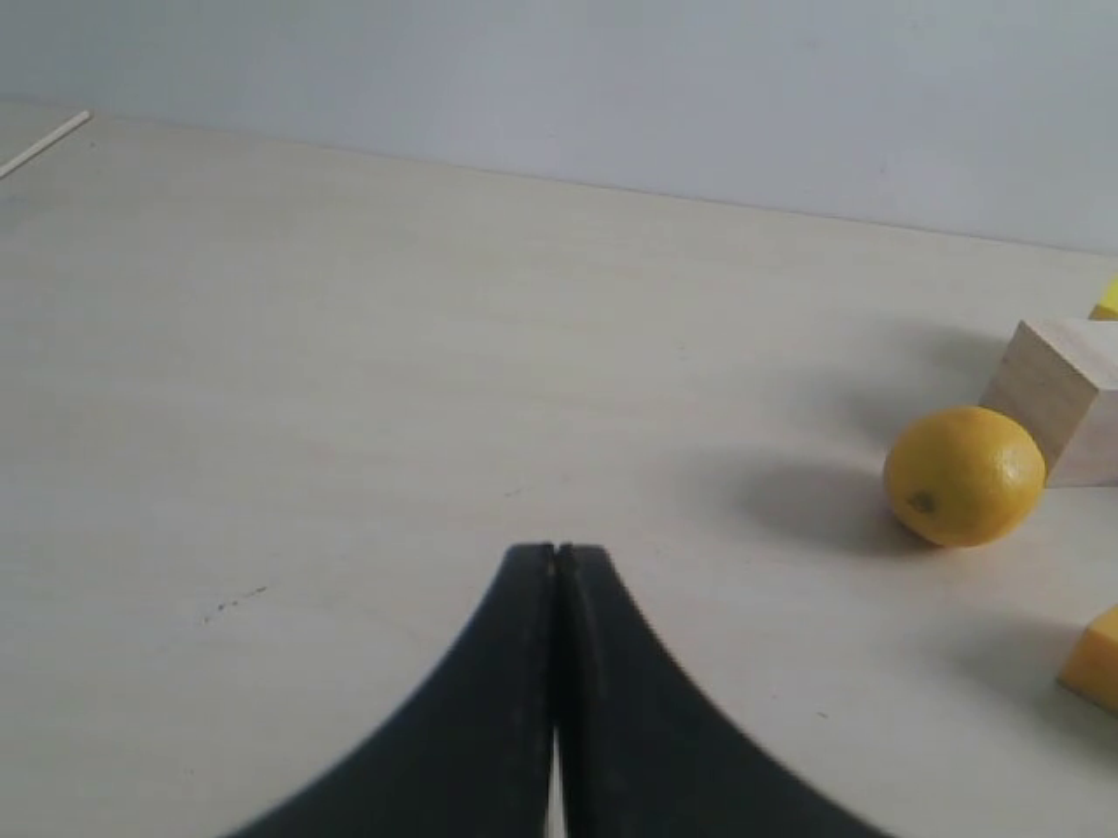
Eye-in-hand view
<question>Can I get the width of the lemon near (965, 467) (millimeters)? Leave out the unit.</question>
<answer>63</answer>
